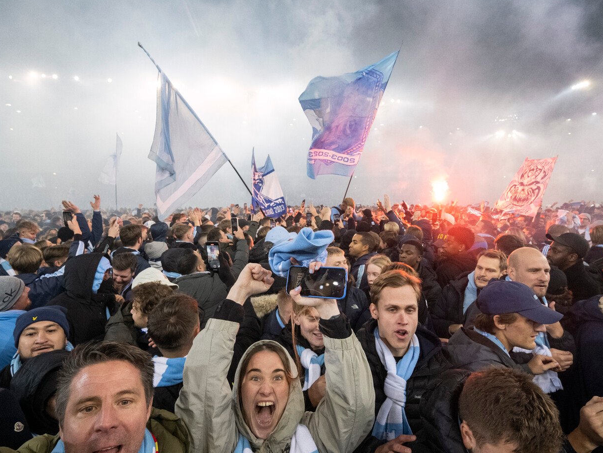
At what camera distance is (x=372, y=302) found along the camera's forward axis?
2819mm

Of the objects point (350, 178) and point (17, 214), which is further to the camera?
point (17, 214)

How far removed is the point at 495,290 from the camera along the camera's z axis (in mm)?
2695

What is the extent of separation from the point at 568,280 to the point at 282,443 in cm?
522

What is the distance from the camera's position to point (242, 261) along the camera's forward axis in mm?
6205

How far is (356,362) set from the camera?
1.88 metres

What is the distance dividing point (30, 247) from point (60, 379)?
421 centimetres

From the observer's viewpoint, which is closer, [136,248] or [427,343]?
[427,343]

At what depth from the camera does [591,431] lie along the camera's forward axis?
1862mm

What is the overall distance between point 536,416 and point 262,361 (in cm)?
154

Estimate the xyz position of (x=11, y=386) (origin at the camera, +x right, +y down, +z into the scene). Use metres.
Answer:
(-2.09, 1.16, 2.14)

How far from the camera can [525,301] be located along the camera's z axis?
2551 mm

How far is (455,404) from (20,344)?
348 centimetres

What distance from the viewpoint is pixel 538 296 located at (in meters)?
3.75

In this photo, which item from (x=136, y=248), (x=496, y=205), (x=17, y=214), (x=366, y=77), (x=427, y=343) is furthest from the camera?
(x=17, y=214)

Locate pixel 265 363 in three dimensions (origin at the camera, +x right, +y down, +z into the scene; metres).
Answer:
(-0.25, 0.95, 2.08)

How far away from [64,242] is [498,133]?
209ft

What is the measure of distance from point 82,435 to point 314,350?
200 cm

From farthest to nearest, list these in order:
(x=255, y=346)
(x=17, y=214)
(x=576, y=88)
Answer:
(x=576, y=88) → (x=17, y=214) → (x=255, y=346)

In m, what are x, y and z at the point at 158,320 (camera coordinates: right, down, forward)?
(-1.14, 0.76, 2.39)

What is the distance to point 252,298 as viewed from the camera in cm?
369

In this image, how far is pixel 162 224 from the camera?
31.8ft

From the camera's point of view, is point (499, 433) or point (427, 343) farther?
point (427, 343)
